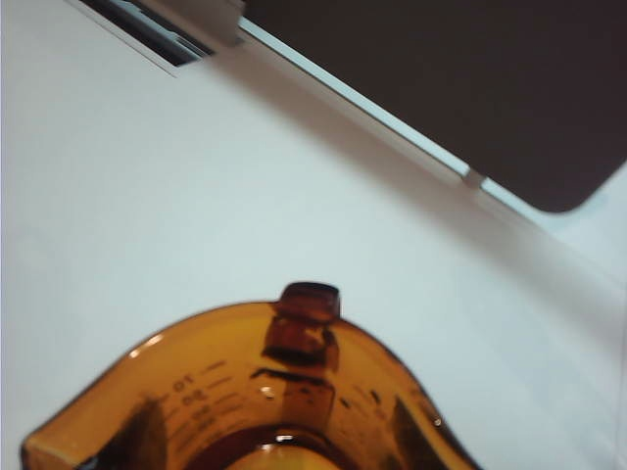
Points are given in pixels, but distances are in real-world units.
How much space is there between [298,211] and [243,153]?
81 millimetres

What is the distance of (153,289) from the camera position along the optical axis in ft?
0.978

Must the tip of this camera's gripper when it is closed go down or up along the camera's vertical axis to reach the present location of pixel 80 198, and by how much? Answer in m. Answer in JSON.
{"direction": "up", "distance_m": 0.063}

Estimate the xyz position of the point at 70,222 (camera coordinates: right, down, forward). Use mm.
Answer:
(-172, -7, 310)

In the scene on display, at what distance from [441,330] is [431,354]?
27 millimetres

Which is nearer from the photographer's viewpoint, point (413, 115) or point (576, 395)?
point (576, 395)

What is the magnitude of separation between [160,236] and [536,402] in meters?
0.313

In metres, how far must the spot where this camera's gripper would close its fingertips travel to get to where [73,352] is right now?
0.210

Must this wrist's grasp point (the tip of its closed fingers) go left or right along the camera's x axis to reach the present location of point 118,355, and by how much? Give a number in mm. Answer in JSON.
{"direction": "left", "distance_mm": 109}

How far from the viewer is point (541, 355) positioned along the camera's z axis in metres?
0.379

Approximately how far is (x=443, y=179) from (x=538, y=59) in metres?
0.152

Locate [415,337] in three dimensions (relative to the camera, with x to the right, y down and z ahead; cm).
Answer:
(7.5, 8.1, 34.7)

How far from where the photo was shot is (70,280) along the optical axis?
283mm

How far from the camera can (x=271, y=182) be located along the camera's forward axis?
1.334 feet

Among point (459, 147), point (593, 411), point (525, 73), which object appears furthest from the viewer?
point (459, 147)

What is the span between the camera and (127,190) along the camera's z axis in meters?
0.345

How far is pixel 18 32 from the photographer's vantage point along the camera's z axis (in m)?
0.424

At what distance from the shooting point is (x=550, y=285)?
445mm

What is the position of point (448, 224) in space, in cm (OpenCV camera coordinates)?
(13.1, -0.9, 45.3)

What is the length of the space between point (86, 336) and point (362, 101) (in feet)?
1.342

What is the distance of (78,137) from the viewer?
1.194 ft

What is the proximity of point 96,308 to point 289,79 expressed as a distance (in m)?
0.359

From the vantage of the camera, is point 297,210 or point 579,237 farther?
point 579,237

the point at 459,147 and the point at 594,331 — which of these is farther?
the point at 459,147

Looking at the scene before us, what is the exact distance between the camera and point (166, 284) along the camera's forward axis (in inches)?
11.97

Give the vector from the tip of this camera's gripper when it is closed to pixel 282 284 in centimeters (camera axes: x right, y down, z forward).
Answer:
(-1.9, 0.1, 24.1)

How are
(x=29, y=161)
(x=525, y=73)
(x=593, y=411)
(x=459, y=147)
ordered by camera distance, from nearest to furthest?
(x=29, y=161) → (x=593, y=411) → (x=525, y=73) → (x=459, y=147)
